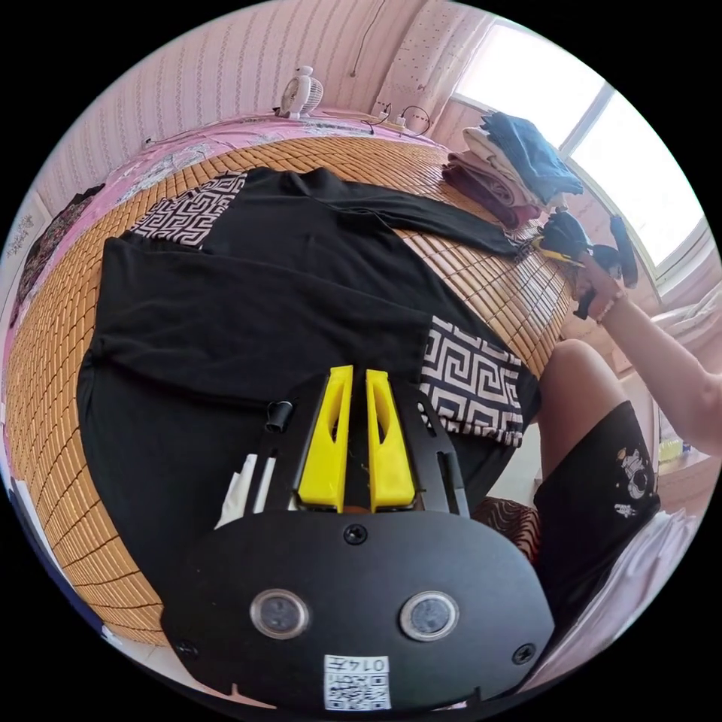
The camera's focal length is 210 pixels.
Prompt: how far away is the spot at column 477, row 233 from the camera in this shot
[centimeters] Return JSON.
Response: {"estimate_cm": 33.6}

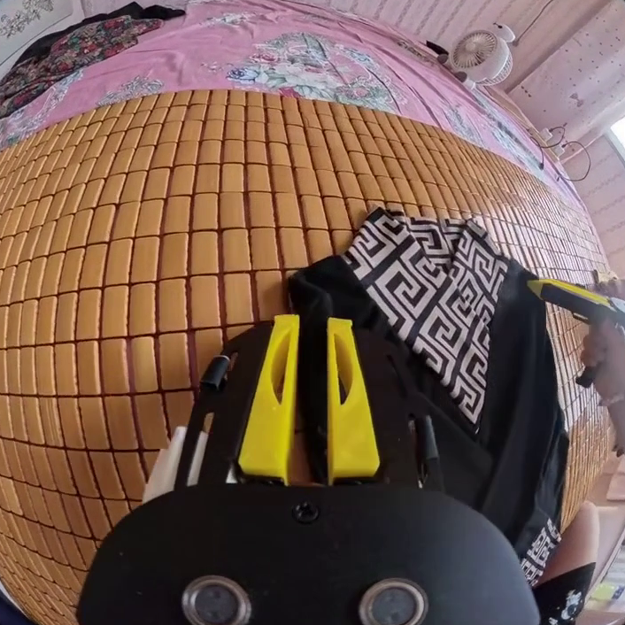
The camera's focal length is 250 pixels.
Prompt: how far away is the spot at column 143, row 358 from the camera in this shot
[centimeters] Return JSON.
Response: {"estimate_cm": 16.0}

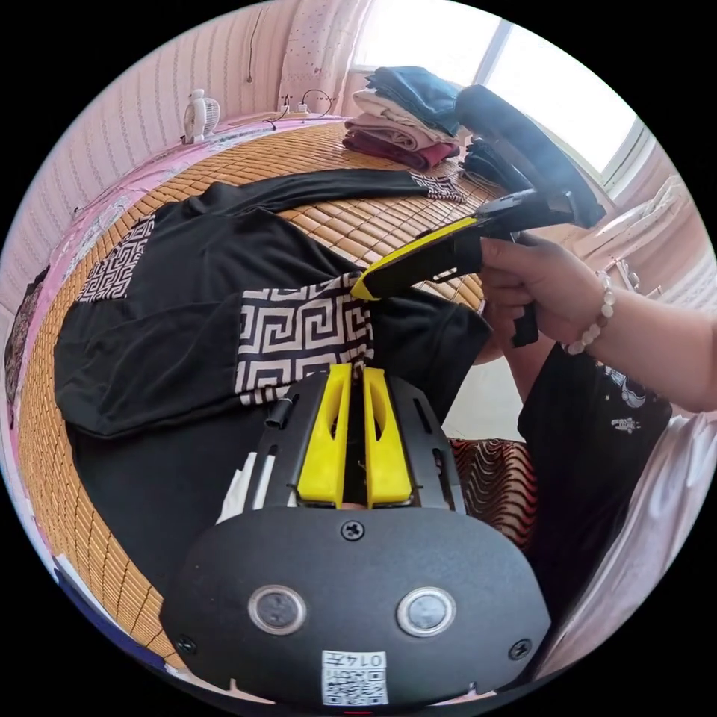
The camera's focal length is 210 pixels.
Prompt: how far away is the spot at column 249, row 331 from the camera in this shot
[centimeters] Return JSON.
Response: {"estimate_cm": 17.7}

